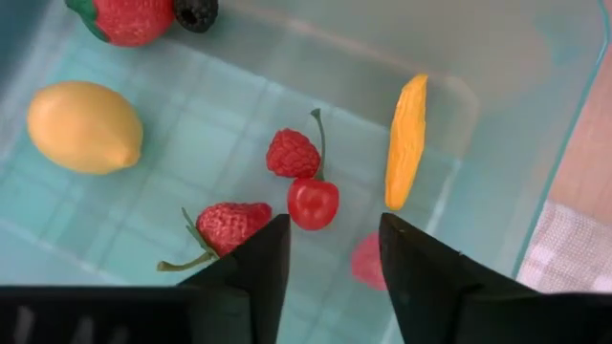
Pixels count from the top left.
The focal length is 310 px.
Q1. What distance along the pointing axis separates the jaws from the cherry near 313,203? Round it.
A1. Still 3 centimetres.

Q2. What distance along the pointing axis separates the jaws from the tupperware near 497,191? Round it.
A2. Still 4 centimetres.

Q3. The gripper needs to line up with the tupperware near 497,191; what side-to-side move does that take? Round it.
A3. Roughly 8 centimetres right for the tupperware near 497,191.

